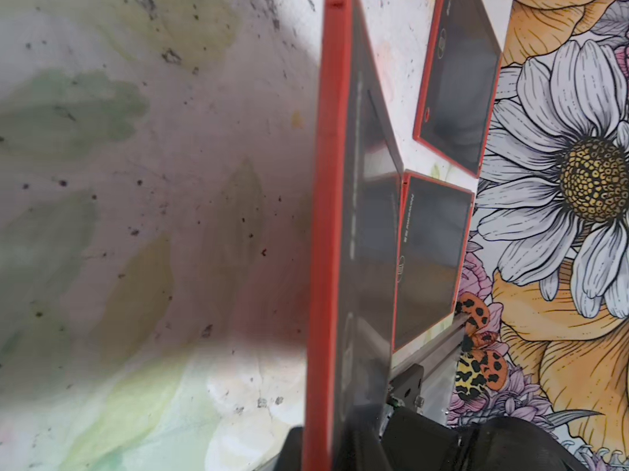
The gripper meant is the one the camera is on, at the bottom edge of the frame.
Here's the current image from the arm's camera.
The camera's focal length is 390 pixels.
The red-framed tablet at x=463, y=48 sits 0.35 metres from the gripper's fingertips.
